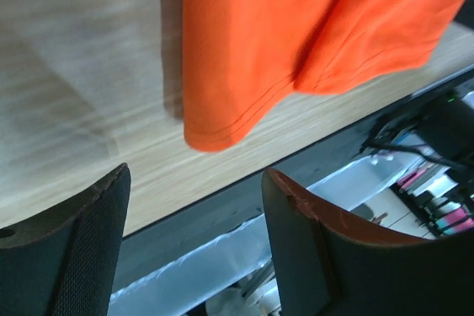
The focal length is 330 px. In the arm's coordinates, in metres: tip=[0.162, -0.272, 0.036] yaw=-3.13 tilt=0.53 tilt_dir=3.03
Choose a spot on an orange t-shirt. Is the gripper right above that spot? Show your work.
Orange t-shirt: pixel (316, 10)
Spot straight below the gripper: (169, 128)
Gap right in the picture ≈ 0.069 m
Gap up in the picture ≈ 0.049 m
Picture right, in the arm's axes = (cos(yaw), sin(yaw)) = (cos(-3.13), sin(-3.13)) = (-1.000, -0.012)
Picture up, in the arm's axes = (-sin(yaw), cos(yaw)) = (0.012, -1.000)
Move = gap right × picture right + gap up × picture up = 0.069 × (-1.000, -0.012) + 0.049 × (0.012, -1.000) = (-0.068, -0.050) m
Goal = tip + move = (0.162, -0.272) + (-0.068, -0.050) = (0.094, -0.322) m
Length of the move = √((-0.068)² + (-0.050)²) = 0.084 m
Lined up (within 0.02 m)? 0.084 ≥ 0.02, so no
